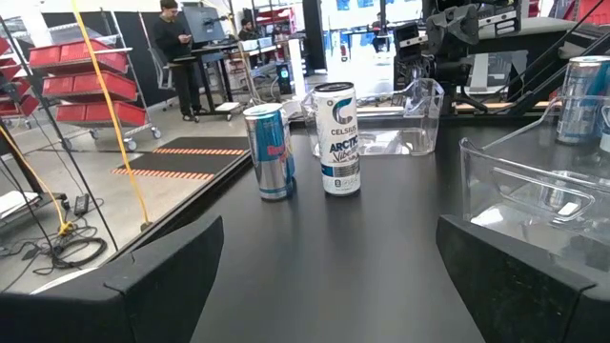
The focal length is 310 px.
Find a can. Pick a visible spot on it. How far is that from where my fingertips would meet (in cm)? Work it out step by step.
Where the fingertips would meet: pixel (336, 228), depth ~ 11.0 cm
Can: pixel (334, 94), depth ~ 40.5 cm
Ahead = object depth - fingertip depth = 40.5 - 11.0 = 29.5 cm
Right of the fingertips ~ 2.5 cm
Down from the fingertips ~ -12.4 cm
Total distance = sqrt(ahead**2 + right**2 + down**2) = sqrt(29.5**2 + 2.5**2 + (-12.4)**2) = 32.1 cm
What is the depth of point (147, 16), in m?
4.096
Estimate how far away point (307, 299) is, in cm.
29.6
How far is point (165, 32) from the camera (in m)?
3.659
